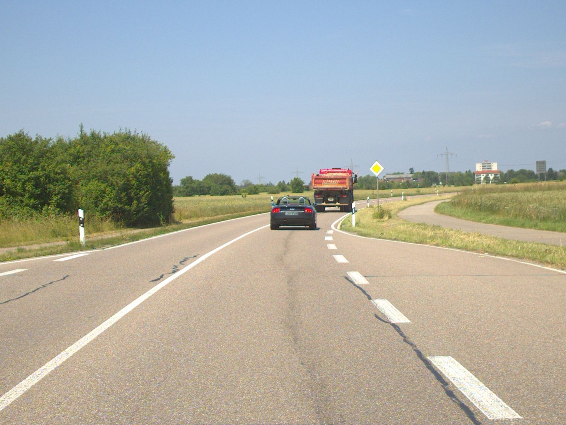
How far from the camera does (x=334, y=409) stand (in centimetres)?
863

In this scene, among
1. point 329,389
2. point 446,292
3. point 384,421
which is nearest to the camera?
point 384,421

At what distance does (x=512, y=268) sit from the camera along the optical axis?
23.9m

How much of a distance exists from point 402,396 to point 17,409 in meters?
2.85

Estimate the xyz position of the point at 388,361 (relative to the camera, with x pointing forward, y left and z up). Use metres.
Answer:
(10.90, -0.94, -1.33)

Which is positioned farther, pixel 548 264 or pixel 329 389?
pixel 548 264

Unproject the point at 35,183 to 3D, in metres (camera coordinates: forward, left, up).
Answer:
(62.43, 12.76, 1.46)

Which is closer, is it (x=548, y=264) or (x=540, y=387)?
(x=540, y=387)

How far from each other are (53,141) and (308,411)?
57.6 meters

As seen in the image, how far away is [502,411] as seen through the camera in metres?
8.55

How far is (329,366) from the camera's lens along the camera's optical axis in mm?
10529

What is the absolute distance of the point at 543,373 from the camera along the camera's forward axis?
1032 centimetres

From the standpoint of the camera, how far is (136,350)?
11548 millimetres

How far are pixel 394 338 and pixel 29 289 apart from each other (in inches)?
303

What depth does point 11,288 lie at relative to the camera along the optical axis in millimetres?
18811

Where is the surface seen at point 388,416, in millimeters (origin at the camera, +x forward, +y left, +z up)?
(8269, -719, -1380)

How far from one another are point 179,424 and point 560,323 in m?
7.29

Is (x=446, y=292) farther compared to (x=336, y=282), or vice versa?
(x=336, y=282)

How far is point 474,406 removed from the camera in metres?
8.65

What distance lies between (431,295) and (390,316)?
278 cm

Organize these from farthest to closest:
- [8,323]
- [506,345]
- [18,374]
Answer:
[8,323] → [506,345] → [18,374]

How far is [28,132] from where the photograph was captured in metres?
63.7

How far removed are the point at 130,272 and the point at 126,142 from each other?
167ft
